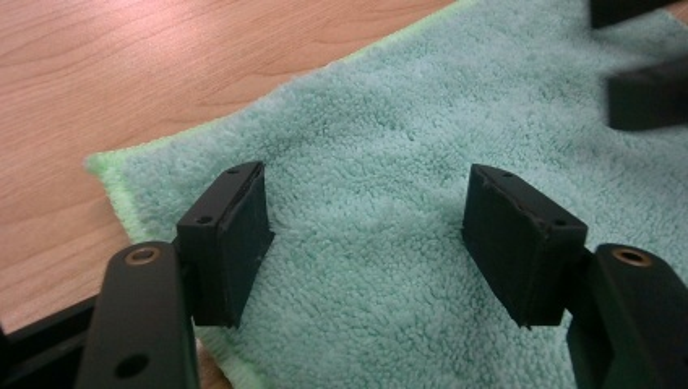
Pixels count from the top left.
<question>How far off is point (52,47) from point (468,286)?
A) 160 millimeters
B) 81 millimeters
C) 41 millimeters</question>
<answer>A) 160 millimeters</answer>
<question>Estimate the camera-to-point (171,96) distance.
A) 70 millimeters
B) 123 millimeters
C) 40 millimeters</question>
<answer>B) 123 millimeters</answer>
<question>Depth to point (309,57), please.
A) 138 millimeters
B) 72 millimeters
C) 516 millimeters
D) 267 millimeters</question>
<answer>A) 138 millimeters</answer>
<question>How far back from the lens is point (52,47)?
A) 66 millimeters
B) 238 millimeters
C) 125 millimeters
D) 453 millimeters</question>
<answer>C) 125 millimeters</answer>
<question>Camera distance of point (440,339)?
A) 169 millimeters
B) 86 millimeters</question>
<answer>B) 86 millimeters</answer>
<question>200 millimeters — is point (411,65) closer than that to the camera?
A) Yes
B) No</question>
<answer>A) Yes</answer>
